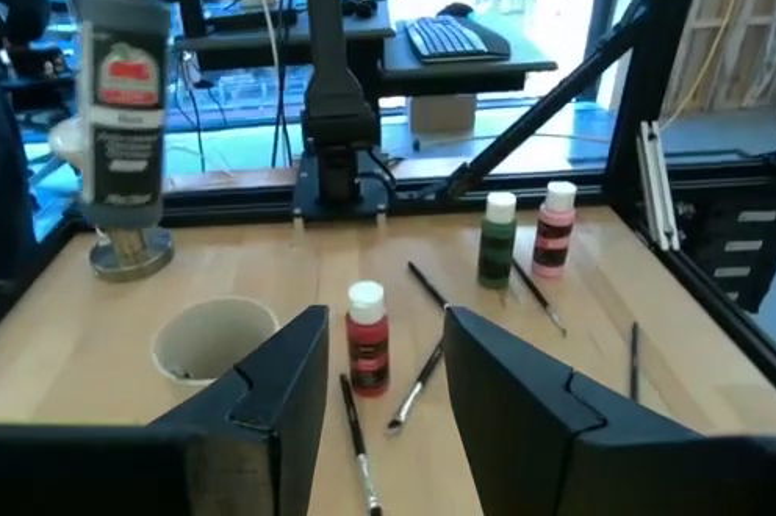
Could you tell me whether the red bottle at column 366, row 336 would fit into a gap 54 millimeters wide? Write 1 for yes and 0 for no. 1
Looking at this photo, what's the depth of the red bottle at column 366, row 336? about 384 millimeters
